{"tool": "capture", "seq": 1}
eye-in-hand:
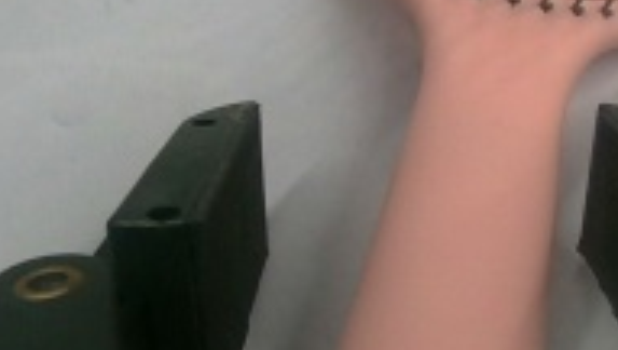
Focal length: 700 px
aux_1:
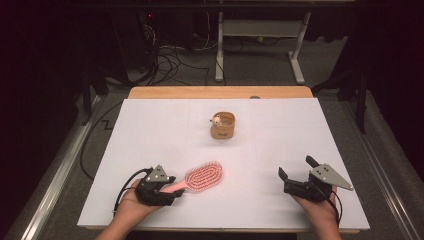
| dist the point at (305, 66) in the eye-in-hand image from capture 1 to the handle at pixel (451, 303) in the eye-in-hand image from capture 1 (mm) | 56 |
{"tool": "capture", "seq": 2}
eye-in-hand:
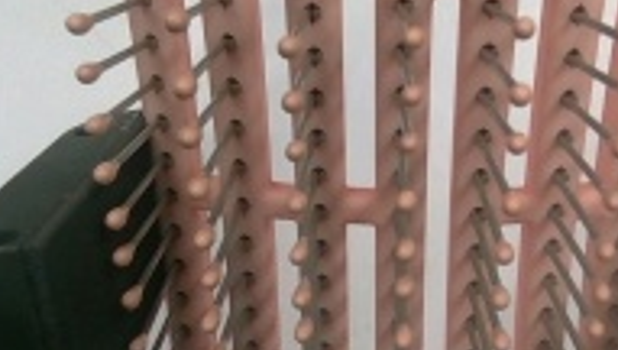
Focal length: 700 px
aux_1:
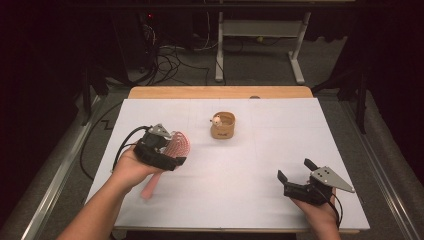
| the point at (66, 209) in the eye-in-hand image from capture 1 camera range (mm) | 110 |
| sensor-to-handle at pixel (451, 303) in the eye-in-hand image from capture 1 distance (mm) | 78 |
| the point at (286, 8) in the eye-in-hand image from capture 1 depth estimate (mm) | 126 |
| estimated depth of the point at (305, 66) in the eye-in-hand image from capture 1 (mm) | 120 |
